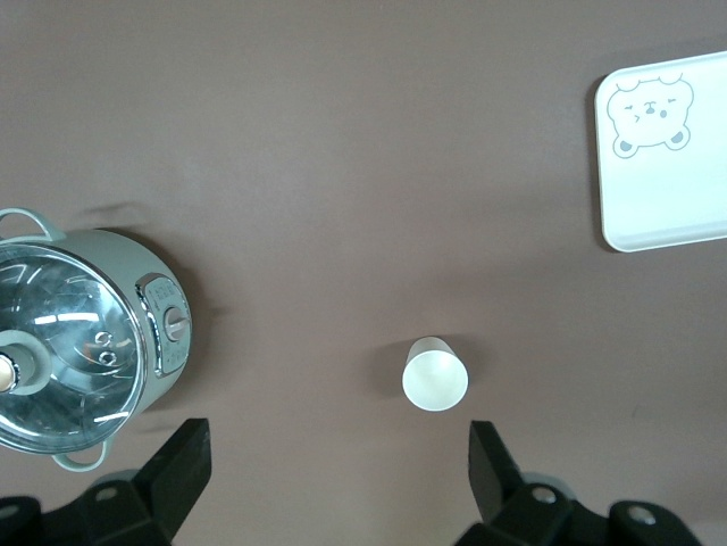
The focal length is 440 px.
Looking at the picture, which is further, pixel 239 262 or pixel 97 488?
pixel 239 262

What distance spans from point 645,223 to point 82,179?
0.733 metres

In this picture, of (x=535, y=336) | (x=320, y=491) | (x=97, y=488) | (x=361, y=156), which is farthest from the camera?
(x=320, y=491)

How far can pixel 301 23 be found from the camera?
0.530 metres

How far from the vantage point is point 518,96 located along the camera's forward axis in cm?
53.8

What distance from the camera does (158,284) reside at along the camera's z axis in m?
0.515

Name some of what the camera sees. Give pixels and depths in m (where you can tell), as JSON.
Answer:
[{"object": "printed bear", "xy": [651, 118], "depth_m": 0.535}, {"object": "shiny glass lid", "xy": [81, 341]}]

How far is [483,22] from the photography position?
524mm

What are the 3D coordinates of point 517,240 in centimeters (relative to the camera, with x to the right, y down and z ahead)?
(19.5, -4.9, 57.1)

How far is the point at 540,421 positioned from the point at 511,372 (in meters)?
0.085

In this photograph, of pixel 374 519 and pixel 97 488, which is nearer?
pixel 97 488

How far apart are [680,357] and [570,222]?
24.5 cm

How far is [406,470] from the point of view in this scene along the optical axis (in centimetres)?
63.8

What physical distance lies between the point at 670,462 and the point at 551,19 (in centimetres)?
61.7

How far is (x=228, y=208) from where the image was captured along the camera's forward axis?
22.65 inches

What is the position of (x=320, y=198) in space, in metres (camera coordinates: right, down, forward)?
(-0.060, -0.102, 0.569)

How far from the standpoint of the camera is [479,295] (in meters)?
0.586

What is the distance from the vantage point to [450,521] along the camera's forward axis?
65.1 centimetres
